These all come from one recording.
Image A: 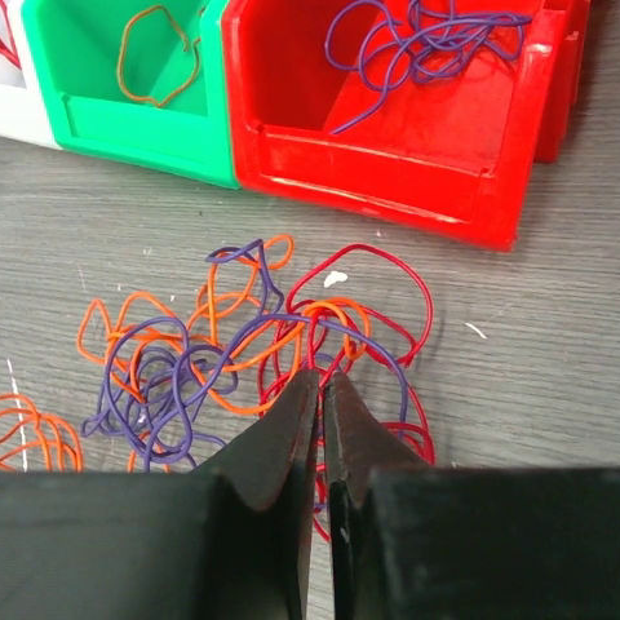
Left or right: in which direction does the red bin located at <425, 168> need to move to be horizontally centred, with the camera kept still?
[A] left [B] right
A
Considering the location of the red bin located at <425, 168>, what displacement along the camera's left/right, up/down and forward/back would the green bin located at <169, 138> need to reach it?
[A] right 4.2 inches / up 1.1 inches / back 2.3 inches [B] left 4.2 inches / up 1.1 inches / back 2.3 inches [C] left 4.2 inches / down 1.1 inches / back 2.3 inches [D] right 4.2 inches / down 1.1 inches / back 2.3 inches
D
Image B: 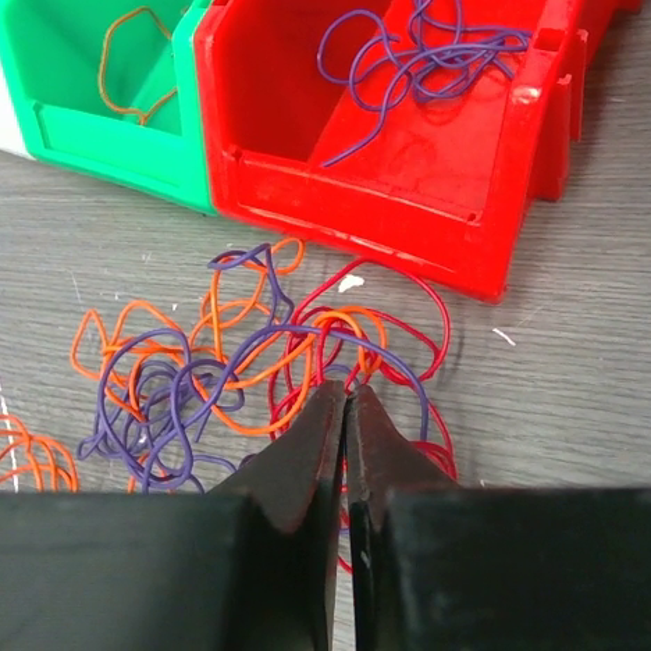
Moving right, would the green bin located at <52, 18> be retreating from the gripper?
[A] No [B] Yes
A
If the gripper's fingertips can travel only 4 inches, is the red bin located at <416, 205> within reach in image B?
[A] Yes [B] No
A
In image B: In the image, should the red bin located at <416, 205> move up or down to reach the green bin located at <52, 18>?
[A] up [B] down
A
